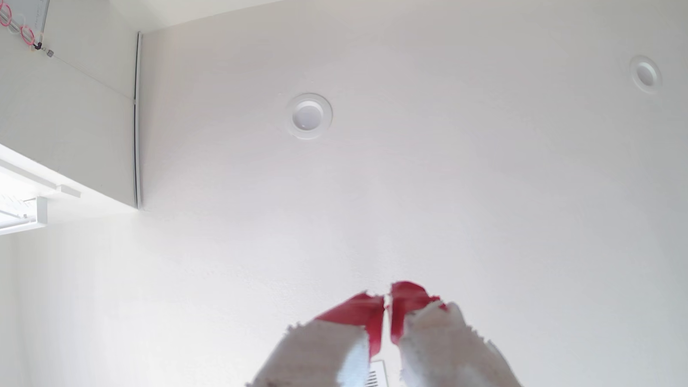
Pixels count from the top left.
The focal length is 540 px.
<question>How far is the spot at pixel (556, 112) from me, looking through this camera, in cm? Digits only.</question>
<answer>139.5</answer>
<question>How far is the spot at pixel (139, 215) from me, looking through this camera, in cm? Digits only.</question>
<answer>150.0</answer>
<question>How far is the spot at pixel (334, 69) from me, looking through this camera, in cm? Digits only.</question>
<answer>150.3</answer>
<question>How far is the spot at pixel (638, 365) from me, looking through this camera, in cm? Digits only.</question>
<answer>122.0</answer>
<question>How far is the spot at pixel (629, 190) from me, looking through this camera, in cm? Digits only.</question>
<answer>132.4</answer>
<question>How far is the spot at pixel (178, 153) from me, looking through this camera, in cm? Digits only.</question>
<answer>151.8</answer>
